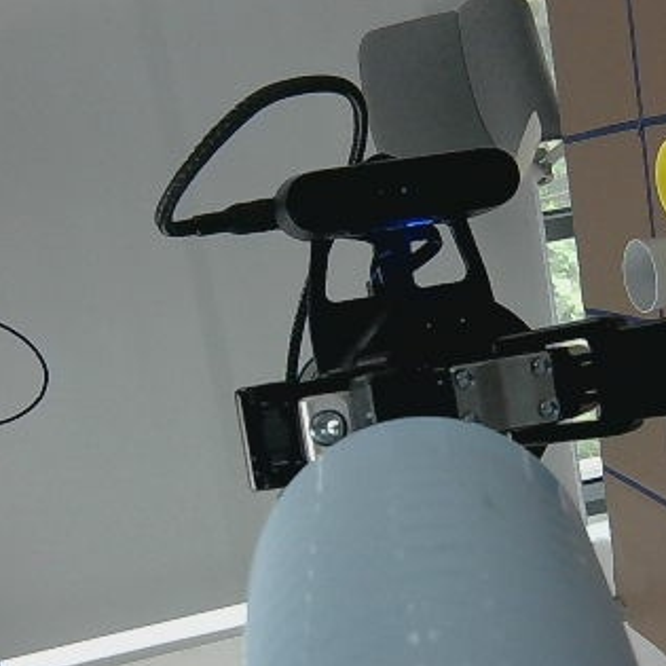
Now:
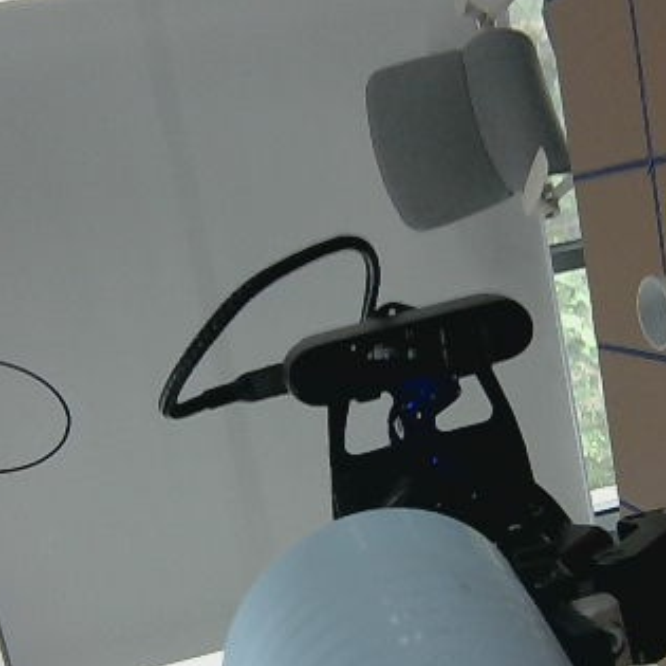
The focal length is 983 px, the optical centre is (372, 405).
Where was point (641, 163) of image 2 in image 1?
[631, 125]
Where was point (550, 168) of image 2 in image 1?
[544, 133]
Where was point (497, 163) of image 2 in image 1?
[491, 128]
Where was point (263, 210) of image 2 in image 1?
[251, 171]
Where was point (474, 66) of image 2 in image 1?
[470, 28]
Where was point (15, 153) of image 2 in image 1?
[0, 107]
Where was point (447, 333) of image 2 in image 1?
moved
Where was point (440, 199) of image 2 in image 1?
hidden
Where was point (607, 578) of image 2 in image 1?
moved
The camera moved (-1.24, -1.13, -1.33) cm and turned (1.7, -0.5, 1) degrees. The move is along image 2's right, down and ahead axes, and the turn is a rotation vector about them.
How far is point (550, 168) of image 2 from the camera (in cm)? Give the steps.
In image 1: (544, 133)
Lens distortion: small
Corrected for the turn = (544, 133) rotated by (-1.7, 0.5, -1) degrees = (547, 161)
Disparity in y = 161 − 168 = -7 px, too small to triangulate
Depth by eye ≈ 203.8 cm
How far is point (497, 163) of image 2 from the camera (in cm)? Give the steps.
In image 1: (491, 128)
Lens distortion: small
Corrected for the turn = (491, 128) rotated by (-1.7, 0.5, -1) degrees = (494, 157)
Disparity in y = 157 − 163 = -6 px, too small to triangulate
Depth by eye ≈ 216.3 cm
